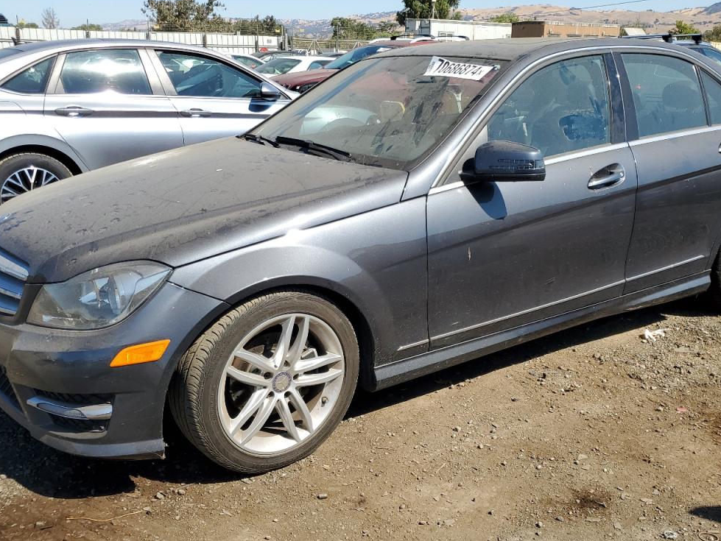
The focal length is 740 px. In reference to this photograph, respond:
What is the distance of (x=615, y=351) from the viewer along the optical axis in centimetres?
436

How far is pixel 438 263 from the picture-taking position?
331cm

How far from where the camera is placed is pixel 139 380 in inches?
108

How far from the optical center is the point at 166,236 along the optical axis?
2.90 metres

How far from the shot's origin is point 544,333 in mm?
3811

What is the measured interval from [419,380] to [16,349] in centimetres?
201

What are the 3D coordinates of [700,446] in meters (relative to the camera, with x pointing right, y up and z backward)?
(1.56, -0.81, -3.34)

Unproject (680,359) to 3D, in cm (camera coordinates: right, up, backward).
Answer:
(185, -52, -425)

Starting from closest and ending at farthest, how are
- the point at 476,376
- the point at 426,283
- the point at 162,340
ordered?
the point at 162,340 < the point at 426,283 < the point at 476,376

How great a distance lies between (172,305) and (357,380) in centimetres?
97

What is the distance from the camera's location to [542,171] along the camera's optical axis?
3309 mm

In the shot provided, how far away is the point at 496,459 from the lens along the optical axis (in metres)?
3.24

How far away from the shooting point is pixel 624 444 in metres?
3.37

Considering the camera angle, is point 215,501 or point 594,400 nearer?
point 215,501

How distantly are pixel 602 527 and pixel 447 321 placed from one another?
1109 millimetres

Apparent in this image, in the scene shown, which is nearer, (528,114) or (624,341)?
(528,114)

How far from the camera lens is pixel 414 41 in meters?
18.6

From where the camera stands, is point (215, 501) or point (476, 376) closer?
point (215, 501)

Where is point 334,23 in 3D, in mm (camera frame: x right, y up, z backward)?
(-2300, 22285, -68186)

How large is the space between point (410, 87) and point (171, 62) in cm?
374

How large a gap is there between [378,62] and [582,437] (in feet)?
7.96

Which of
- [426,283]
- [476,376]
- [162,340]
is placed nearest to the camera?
[162,340]

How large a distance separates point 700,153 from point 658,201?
0.49 meters
